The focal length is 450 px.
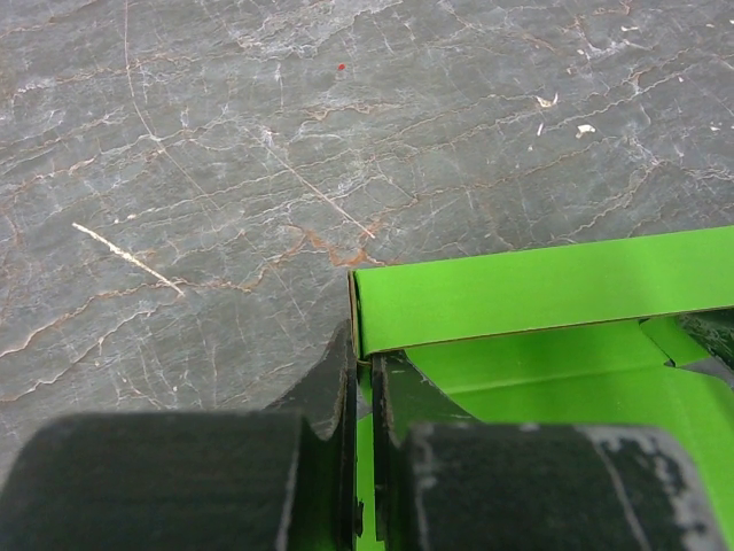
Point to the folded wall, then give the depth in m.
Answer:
(539,293), 0.111 m

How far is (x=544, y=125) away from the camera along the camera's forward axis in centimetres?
22.6

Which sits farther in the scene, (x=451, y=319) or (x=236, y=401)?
(x=236, y=401)

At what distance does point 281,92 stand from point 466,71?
99mm

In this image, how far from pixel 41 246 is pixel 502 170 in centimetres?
22.2

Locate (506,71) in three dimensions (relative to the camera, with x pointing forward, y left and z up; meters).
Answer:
(0.239, -0.071, 0.109)

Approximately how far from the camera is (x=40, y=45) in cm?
25.3

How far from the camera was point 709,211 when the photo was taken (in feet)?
0.680

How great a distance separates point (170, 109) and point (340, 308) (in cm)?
14.3

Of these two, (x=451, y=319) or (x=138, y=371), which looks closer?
(x=451, y=319)

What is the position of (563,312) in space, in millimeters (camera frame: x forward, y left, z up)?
(109, -46, -9)

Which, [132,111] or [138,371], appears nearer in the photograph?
[138,371]

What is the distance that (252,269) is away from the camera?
0.202 m

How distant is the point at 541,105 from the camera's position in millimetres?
231

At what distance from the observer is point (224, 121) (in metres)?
0.231

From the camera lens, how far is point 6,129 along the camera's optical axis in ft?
0.765

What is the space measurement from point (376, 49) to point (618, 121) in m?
0.132

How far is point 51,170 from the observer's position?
0.733ft
